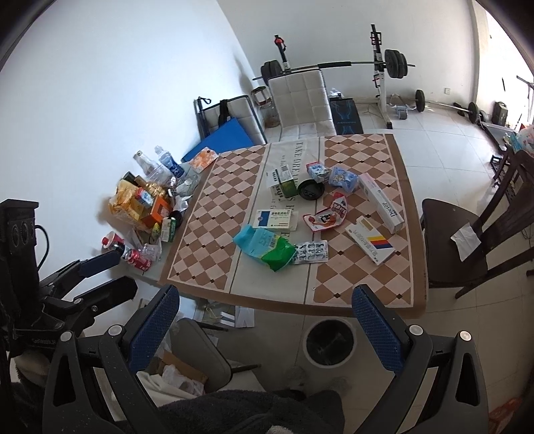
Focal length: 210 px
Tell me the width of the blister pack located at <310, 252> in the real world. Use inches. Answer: 2.4 inches.
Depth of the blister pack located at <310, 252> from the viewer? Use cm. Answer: 56.4 centimeters.
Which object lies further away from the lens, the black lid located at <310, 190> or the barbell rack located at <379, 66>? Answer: The barbell rack.
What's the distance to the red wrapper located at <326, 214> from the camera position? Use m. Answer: 0.602 meters.
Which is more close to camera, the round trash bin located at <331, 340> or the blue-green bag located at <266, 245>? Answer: The blue-green bag.
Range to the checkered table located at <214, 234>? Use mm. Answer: 731 millimeters.
